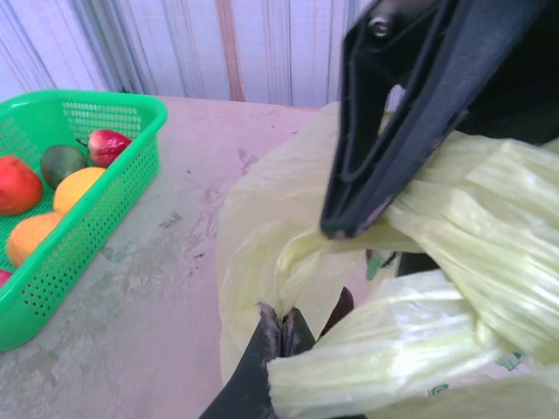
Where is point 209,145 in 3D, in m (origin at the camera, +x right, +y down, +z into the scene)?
(-0.110, -0.102, 0.563)

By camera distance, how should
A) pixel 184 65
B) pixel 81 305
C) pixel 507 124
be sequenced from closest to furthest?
pixel 507 124 → pixel 81 305 → pixel 184 65

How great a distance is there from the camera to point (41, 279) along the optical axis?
0.32 metres

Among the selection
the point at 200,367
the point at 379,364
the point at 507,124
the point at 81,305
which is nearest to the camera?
the point at 379,364

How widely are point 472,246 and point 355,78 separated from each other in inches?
2.47

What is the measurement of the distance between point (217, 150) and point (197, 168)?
5.0 centimetres

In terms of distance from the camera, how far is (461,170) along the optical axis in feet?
0.26

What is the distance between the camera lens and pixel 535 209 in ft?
0.22

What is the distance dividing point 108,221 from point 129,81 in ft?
1.51

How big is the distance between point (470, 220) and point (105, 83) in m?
0.81

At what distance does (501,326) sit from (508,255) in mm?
14

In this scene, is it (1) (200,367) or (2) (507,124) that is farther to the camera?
(1) (200,367)

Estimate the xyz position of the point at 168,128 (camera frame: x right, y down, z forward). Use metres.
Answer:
(-0.193, -0.140, 0.607)

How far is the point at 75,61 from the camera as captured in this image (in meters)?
0.64

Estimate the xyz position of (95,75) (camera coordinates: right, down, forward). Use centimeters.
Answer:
(-36.8, -26.9, 68.9)

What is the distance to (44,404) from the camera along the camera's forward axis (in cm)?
29.8

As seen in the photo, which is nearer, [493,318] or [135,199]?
[493,318]

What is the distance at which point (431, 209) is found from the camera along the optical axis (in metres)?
0.08

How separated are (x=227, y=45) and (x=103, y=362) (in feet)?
1.87

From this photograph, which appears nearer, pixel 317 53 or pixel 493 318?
pixel 493 318

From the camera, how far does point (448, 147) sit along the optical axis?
0.274ft

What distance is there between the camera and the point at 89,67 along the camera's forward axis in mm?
671

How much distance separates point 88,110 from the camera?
1.691 ft
